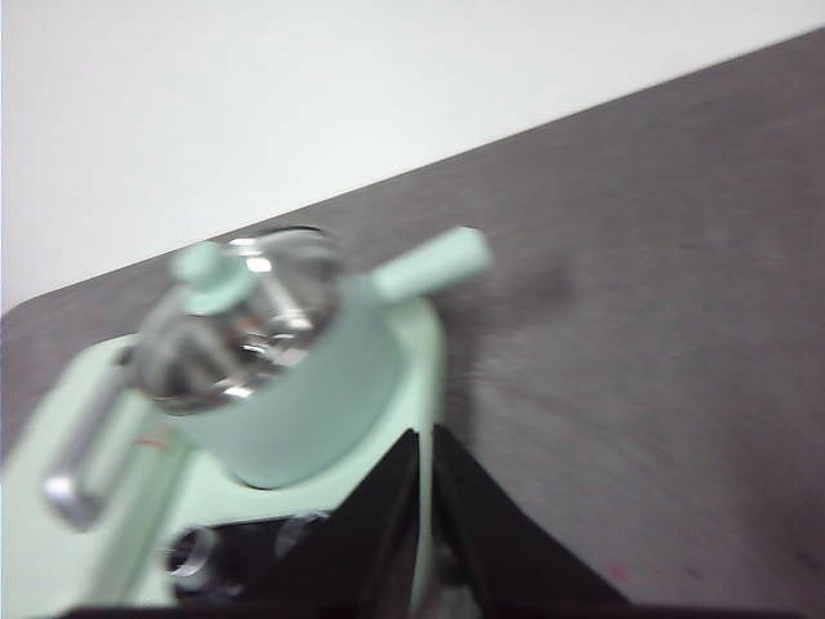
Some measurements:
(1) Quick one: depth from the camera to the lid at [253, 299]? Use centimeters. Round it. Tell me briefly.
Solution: Approximately 36 cm.
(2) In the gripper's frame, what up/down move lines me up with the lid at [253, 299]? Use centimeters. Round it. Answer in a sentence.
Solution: The gripper should go 5 cm down.
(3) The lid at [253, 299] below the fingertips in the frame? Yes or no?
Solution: No.
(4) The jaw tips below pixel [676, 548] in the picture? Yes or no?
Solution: No.
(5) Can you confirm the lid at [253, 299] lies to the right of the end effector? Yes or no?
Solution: No
